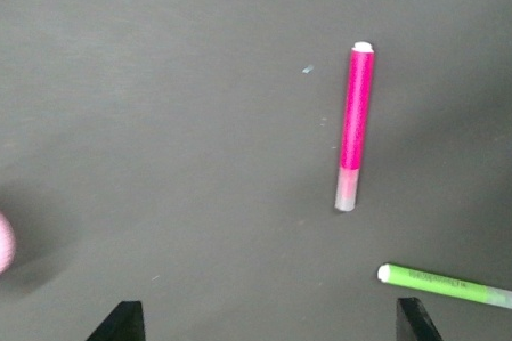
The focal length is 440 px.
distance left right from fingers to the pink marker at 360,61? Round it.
2 in right
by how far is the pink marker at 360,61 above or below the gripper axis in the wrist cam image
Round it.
5 in up
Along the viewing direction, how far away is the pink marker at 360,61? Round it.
13 in
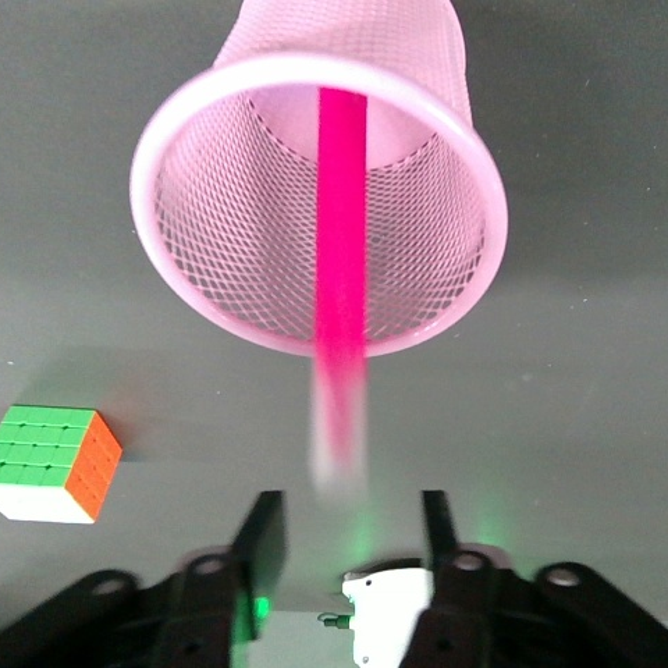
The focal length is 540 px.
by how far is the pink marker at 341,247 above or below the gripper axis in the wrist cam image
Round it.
3 in up
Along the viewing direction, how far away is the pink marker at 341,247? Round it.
5 in
